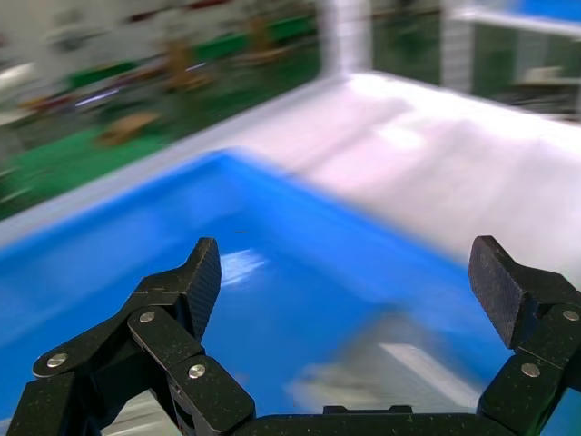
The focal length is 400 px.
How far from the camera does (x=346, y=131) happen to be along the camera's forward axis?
0.694 metres

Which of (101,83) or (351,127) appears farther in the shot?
(101,83)

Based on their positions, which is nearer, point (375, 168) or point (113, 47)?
point (375, 168)

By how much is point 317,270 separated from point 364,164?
23.4cm

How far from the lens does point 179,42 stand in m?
3.277

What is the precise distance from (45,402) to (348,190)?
49.9cm

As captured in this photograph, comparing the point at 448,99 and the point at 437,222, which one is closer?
the point at 437,222

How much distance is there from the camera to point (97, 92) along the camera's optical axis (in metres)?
3.145

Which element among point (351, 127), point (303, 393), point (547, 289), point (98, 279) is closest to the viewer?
point (547, 289)

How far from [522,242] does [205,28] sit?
3.443 m

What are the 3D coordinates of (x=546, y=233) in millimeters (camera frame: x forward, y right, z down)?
(425, 289, 18)

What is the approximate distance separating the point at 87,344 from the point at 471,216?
46.0 centimetres

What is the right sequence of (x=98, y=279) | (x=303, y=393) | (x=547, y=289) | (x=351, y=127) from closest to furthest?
(x=547, y=289) < (x=303, y=393) < (x=98, y=279) < (x=351, y=127)

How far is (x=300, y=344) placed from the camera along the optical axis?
36.5 cm

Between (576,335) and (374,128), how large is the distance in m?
0.627

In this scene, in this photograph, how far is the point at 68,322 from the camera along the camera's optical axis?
433 millimetres

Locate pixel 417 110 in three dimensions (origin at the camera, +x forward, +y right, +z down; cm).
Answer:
(70.6, 23.1, -19.6)

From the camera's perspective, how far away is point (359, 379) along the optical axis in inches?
12.97

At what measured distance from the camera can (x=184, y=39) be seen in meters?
3.281

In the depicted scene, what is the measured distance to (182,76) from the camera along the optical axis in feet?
10.845

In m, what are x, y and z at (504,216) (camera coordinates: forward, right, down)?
(0.458, 0.258, -0.002)

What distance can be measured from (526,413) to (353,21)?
2.709ft

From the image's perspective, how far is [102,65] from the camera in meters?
3.114
